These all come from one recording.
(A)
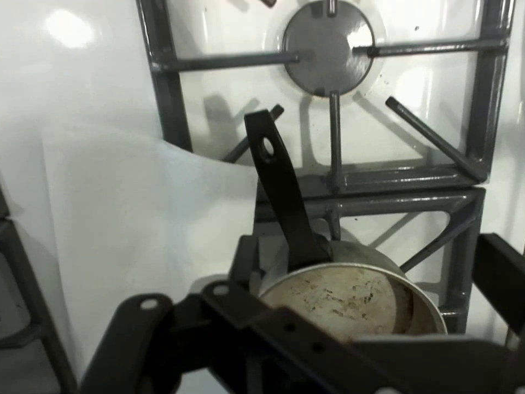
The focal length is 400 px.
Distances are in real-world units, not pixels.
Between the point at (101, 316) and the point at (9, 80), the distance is 21.6 cm.
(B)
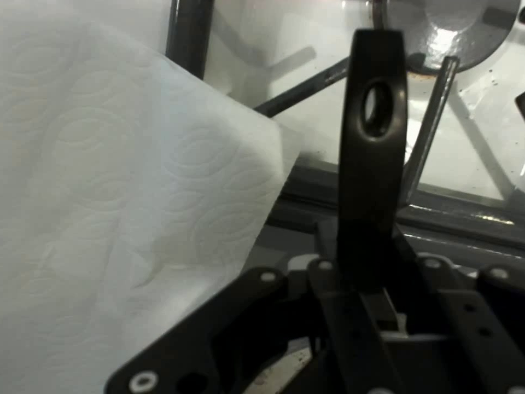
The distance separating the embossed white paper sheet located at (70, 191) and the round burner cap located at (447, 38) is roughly 21.7 cm.
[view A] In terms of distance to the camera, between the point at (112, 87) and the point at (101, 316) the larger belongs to the point at (101, 316).
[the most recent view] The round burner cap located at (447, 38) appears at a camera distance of 19.5 cm.
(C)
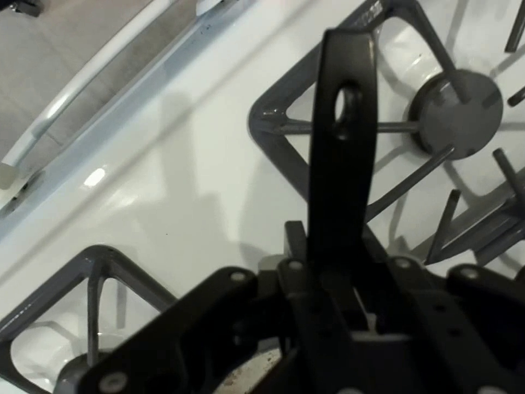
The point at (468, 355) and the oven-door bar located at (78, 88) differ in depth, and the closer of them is the point at (468, 355).
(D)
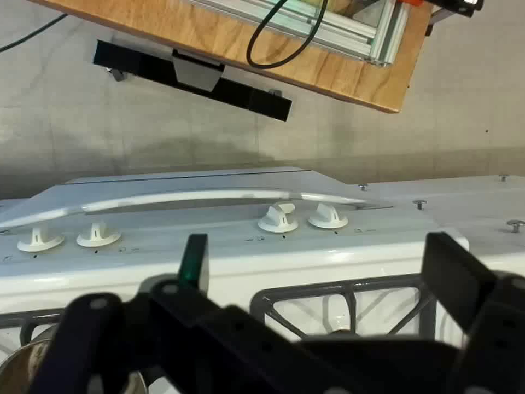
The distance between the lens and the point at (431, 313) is 58.0 cm.
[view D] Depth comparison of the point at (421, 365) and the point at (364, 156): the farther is the point at (364, 156).
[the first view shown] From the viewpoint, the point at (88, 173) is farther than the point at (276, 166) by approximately 8.7 cm.
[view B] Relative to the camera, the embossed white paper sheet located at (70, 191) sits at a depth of 23.2 cm.
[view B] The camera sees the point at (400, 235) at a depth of 14.9 cm.
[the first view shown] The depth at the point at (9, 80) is 32.0 cm.
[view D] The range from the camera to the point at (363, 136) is 144.2 cm.
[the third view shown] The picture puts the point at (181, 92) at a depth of 27.9 cm.
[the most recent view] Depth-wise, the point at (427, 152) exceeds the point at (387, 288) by 90.4 cm.
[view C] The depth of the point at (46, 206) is 29.6 cm.
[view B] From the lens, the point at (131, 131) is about 22.0 cm away.
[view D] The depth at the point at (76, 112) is 131.9 cm.
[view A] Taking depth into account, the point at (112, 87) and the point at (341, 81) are 17.6 cm apart.
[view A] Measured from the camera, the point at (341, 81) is 30.1 cm away.
